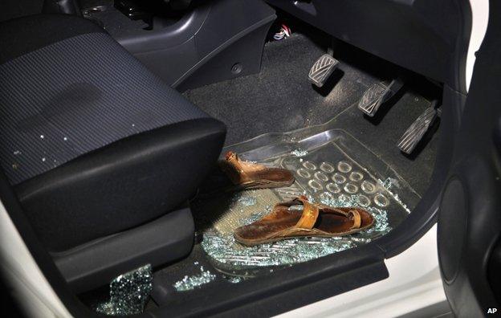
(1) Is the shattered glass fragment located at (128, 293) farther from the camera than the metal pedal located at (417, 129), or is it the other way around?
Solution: Between the shattered glass fragment located at (128, 293) and the metal pedal located at (417, 129), the object deeper in the scene is the metal pedal.
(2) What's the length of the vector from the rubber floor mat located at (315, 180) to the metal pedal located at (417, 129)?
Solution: The straight-line distance between the rubber floor mat located at (315, 180) and the metal pedal located at (417, 129) is 25 cm.
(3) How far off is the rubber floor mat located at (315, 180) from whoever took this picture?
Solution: Looking through the camera, the rubber floor mat located at (315, 180) is about 224 cm away.
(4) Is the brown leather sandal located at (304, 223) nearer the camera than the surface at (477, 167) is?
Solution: no
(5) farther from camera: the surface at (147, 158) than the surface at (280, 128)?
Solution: no
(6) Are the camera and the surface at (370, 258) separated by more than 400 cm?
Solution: no
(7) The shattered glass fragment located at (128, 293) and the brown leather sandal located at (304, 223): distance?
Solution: Measured point to point, the shattered glass fragment located at (128, 293) and the brown leather sandal located at (304, 223) are 42 cm apart.
